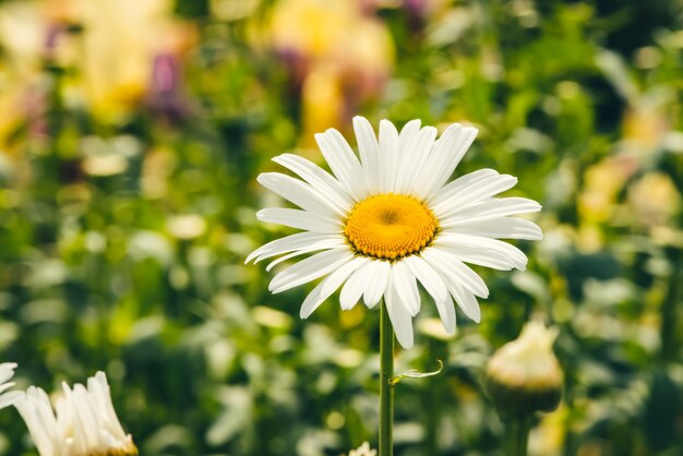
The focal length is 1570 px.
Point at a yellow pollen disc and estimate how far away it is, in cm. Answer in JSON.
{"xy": [390, 226], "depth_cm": 37.6}
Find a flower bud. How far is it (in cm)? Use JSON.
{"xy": [525, 373], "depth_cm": 43.0}
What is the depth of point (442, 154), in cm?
39.5
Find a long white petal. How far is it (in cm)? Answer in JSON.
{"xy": [491, 211], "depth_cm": 37.9}
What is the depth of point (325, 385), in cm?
54.1
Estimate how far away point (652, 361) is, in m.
0.60
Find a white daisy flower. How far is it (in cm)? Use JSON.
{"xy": [395, 224], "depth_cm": 37.7}
